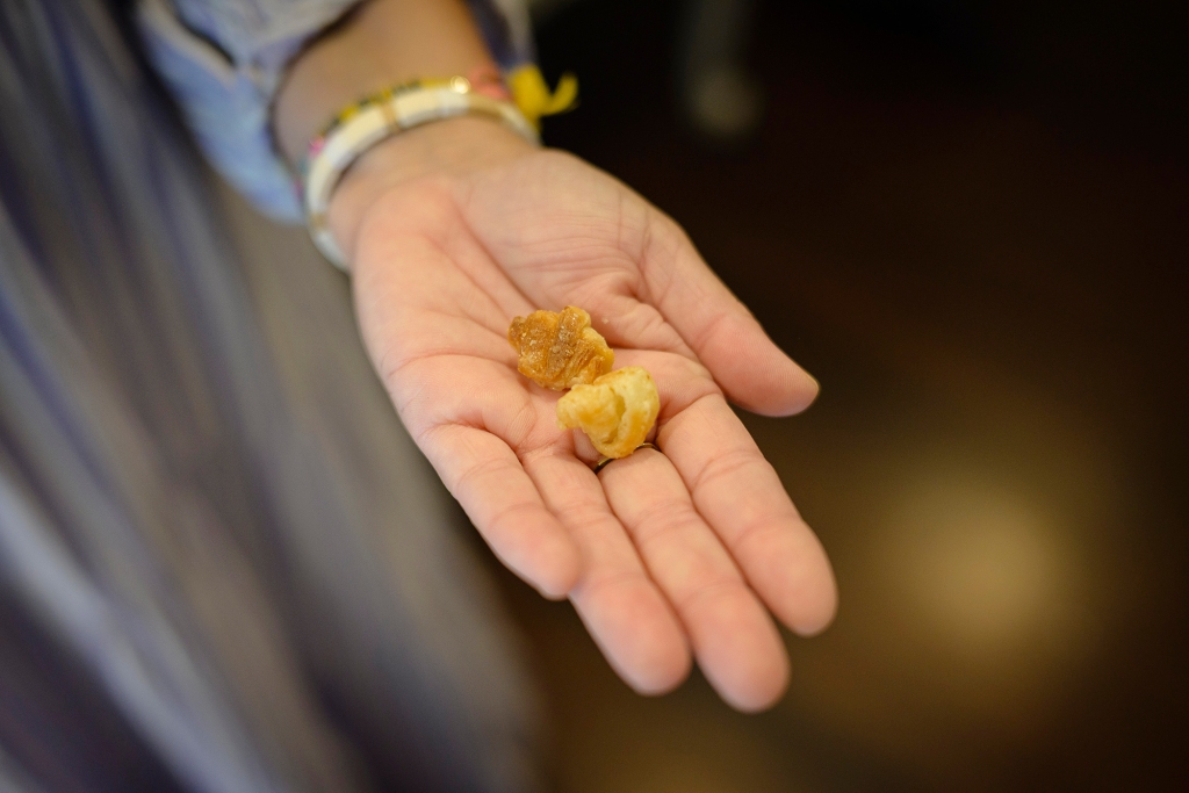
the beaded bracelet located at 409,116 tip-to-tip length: 7.6 centimetres
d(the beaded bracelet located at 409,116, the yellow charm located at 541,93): 4.5 centimetres
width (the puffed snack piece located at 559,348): 2.3 centimetres
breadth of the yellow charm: 1.5 centimetres
